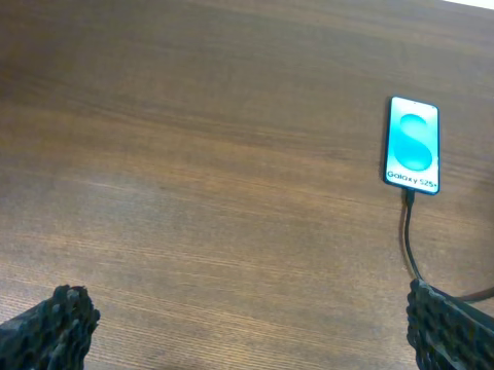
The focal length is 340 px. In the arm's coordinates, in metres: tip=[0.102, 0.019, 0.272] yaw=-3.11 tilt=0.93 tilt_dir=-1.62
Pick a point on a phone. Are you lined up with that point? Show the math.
Phone: at (412, 173)
Going straight down, the gripper lands at: (224, 341)
Gap right in the picture: about 0.248 m
Gap up in the picture: about 0.211 m
Picture right, in the arm's axes = (cos(yaw), sin(yaw)) = (cos(-3.11), sin(-3.11)) = (-1.000, -0.032)
Picture up, in the arm's axes = (-sin(yaw), cos(yaw)) = (0.032, -1.000)
Move = gap right * picture right + gap up * picture up = 0.248 * (-1.000, -0.032) + 0.211 * (0.032, -1.000) = (-0.241, -0.219) m
New position = tip + move = (0.102, 0.019) + (-0.241, -0.219) = (-0.139, -0.200) m
Distance to move = sqrt((-0.241)^2 + (-0.219)^2) = 0.326 m
Lined up (within 0.02 m)? 0.326 >= 0.02, so no
